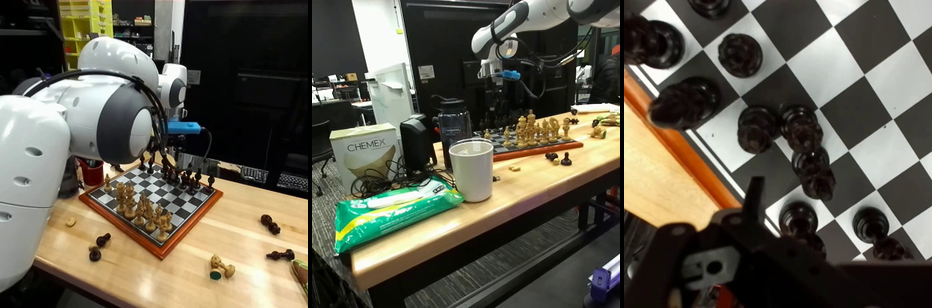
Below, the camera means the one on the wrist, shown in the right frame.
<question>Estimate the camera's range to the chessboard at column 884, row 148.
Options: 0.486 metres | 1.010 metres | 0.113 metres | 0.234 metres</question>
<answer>0.234 metres</answer>
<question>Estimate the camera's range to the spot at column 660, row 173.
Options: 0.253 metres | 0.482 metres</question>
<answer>0.253 metres</answer>
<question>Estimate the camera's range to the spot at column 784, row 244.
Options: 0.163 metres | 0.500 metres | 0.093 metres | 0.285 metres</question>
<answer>0.093 metres</answer>
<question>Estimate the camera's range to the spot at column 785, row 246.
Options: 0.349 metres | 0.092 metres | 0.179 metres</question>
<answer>0.092 metres</answer>
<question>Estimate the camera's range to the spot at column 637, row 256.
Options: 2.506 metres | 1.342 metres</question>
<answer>1.342 metres</answer>
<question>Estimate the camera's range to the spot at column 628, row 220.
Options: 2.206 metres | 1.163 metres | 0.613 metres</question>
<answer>1.163 metres</answer>
